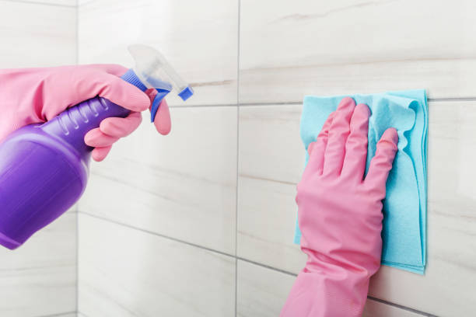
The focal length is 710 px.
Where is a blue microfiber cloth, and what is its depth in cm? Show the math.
Pixel: (401, 172)
Edge pixels: (365, 95), (423, 273)
Size in the image = sqrt((423 - 365)^2 + (273 - 95)^2) = 187 px
Actual size: about 22.8 cm
Depth = focal length * actual size / size in the image = 710 * 22.8 / 187 = 86.6 cm
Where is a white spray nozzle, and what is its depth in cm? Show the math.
Pixel: (157, 71)
Edge pixels: (128, 47), (189, 97)
Size in the image = sqrt((189 - 128)^2 + (97 - 47)^2) = 79 px
Actual size: about 10.1 cm
Depth = focal length * actual size / size in the image = 710 * 10.1 / 79 = 90.8 cm
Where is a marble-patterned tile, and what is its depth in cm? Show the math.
Pixel: (269, 184)
Edge pixels: (269, 106), (269, 263)
Size in the image = 263 - 106 = 157 px
Actual size: about 22.5 cm
Depth = focal length * actual size / size in the image = 710 * 22.5 / 157 = 101.8 cm
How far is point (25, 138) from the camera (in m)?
0.875
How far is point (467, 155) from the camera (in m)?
0.816
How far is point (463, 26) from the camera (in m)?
0.809
